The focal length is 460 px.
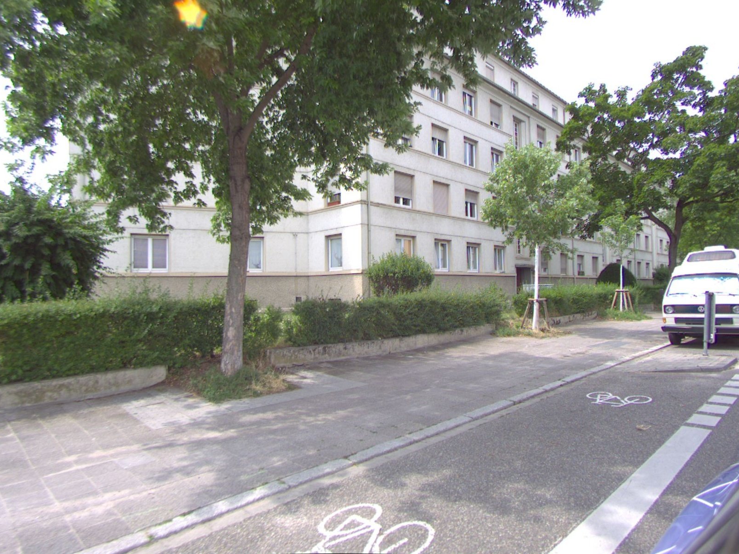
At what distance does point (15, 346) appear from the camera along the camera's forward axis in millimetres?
5646

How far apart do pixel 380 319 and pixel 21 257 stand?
7491 millimetres

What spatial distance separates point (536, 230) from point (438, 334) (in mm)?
5179

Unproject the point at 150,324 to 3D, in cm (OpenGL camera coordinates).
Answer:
(-338, -71, -688)

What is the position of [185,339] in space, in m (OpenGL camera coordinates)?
(-2.95, -0.97, -7.22)

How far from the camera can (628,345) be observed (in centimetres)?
1216

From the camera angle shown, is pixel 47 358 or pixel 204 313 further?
pixel 204 313

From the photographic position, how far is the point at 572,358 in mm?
10005

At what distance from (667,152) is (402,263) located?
21315mm

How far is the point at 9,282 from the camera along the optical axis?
8.47 meters

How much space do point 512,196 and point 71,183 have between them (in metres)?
11.5

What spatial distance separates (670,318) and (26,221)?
15233mm

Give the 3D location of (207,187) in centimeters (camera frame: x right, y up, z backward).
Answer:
(-293, 156, -811)

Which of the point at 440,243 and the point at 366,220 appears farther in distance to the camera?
the point at 440,243

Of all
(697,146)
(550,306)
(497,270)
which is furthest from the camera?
(497,270)

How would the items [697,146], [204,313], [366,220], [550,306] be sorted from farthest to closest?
[697,146] → [366,220] → [550,306] → [204,313]

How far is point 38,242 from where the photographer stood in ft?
28.5

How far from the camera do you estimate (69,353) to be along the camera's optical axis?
6.13 meters

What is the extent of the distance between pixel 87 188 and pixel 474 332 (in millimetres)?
10388

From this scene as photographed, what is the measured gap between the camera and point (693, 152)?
75.2 feet

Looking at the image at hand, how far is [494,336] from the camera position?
13417 millimetres

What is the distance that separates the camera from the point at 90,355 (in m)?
6.37
